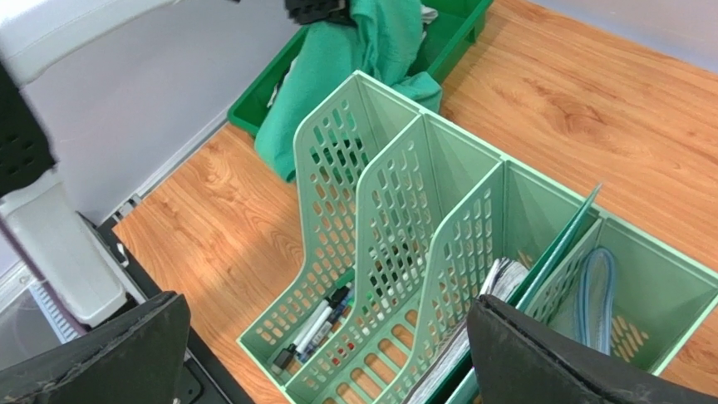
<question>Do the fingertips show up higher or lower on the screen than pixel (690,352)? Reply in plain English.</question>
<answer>The fingertips are higher in the photo.</answer>
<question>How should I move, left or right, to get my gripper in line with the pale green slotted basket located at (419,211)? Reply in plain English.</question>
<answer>With the gripper as reference, the pale green slotted basket located at (419,211) sits to the right.</answer>
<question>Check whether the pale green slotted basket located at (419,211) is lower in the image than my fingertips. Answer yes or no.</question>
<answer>No.</answer>
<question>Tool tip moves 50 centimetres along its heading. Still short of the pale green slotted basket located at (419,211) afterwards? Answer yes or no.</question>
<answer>No.</answer>
